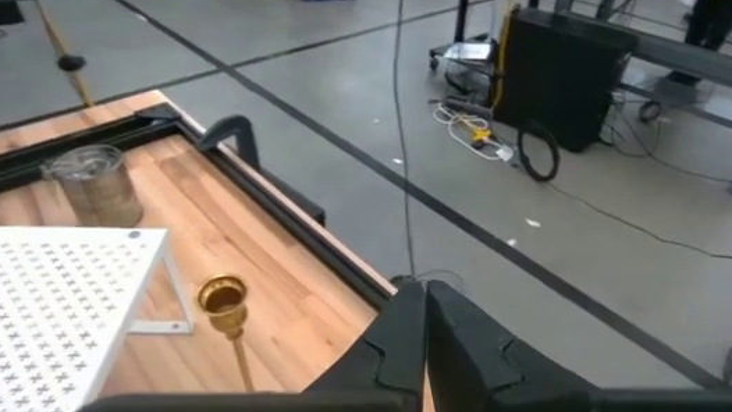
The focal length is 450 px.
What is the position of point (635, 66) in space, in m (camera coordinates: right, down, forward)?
(1.618, -0.839, 2.668)

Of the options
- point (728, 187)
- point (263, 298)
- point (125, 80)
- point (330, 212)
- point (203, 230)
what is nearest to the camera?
point (263, 298)

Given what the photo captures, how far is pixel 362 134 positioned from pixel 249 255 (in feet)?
6.309

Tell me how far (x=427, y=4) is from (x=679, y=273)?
10.697ft

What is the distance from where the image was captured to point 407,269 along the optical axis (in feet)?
5.555

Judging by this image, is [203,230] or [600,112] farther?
[600,112]

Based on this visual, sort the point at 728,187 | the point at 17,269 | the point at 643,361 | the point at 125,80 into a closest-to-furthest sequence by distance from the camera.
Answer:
the point at 17,269
the point at 643,361
the point at 728,187
the point at 125,80

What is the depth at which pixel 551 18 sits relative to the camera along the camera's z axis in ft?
7.308

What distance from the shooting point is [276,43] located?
337.2 centimetres

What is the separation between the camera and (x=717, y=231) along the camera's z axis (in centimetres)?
188.2

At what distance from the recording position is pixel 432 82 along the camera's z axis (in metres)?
2.941

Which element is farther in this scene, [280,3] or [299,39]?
[280,3]

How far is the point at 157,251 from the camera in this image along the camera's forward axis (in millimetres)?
387

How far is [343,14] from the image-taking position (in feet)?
12.796

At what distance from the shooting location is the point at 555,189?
209.6 centimetres

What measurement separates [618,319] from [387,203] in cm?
100.2

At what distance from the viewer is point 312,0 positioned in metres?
4.176

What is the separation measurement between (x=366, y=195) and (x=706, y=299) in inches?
54.45

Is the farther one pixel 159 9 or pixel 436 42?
pixel 159 9

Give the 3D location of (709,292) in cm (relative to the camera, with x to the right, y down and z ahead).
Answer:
(128.3, 32.5, 161.8)

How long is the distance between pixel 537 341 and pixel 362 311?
1.146 meters

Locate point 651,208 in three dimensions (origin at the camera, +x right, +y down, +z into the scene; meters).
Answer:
(1.298, 0.010, 1.994)

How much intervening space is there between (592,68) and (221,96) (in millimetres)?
2020
